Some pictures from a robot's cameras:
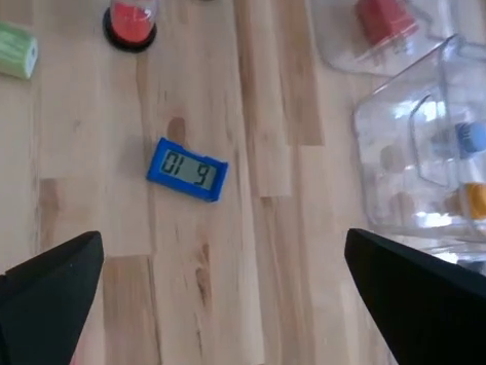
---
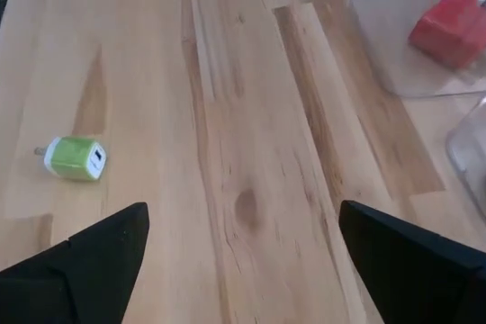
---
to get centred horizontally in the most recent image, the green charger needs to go right.
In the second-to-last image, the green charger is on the left.
